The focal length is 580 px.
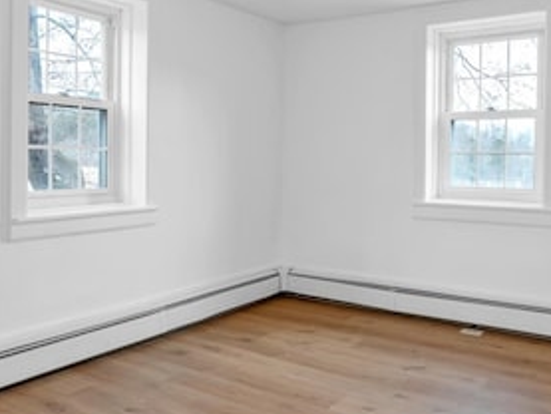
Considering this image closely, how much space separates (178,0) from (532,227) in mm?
2940

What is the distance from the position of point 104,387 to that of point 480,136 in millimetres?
3115

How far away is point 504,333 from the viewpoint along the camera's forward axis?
4.12 m

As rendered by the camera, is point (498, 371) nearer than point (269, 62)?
Yes

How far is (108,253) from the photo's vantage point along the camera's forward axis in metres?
3.63

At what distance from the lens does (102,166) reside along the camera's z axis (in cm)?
377

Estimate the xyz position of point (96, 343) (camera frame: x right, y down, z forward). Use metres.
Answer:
(-1.07, 0.80, 3.54)

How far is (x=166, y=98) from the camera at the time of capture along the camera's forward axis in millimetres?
3979

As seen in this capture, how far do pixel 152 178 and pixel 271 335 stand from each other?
4.42 feet

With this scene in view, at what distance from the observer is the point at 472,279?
14.0 ft

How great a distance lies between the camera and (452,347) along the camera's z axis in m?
3.82

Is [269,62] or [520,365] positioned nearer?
[520,365]

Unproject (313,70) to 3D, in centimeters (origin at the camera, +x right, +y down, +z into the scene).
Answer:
(33, -119, 495)

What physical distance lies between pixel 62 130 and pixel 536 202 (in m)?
3.24

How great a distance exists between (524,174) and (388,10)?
64.2 inches

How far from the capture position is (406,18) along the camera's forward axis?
175 inches

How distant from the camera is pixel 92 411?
286 cm

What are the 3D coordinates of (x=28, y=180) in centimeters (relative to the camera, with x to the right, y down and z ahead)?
(-138, -16, 326)

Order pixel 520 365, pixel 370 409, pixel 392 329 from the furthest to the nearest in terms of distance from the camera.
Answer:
pixel 392 329
pixel 520 365
pixel 370 409

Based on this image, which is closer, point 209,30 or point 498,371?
point 498,371

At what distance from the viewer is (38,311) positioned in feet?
10.7

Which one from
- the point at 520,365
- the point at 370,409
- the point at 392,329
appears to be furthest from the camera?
the point at 392,329

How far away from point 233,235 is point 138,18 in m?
1.83
